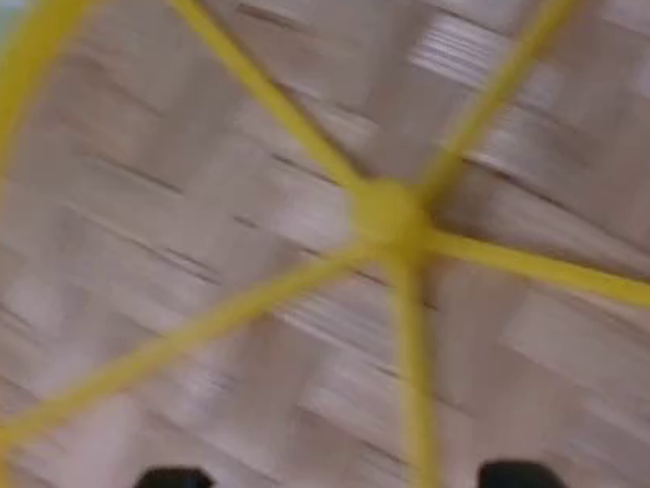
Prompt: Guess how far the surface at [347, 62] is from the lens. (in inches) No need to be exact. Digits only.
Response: 12

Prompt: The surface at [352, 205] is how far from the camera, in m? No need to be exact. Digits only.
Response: 0.28

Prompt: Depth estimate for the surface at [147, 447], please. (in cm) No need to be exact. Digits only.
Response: 29

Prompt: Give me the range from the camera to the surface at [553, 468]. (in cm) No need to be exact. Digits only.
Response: 27

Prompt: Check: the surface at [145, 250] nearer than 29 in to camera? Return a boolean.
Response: true

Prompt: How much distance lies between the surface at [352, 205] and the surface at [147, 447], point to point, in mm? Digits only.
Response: 65

